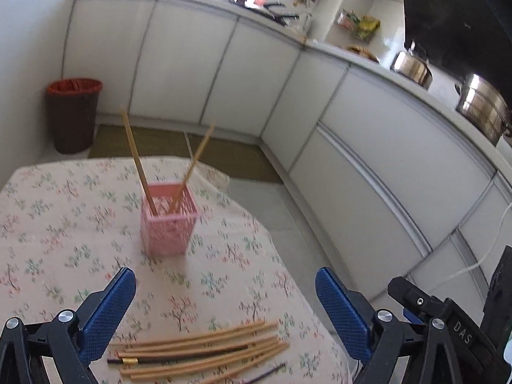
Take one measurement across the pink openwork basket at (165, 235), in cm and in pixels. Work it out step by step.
True size ≈ 11.7 cm
Opposite edges: (169, 255), (170, 183)
Apparent size = √((170 - 169)² + (255 - 183)²) = 72 px
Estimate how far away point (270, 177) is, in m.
1.204
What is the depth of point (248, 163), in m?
1.227
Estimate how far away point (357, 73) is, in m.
0.669
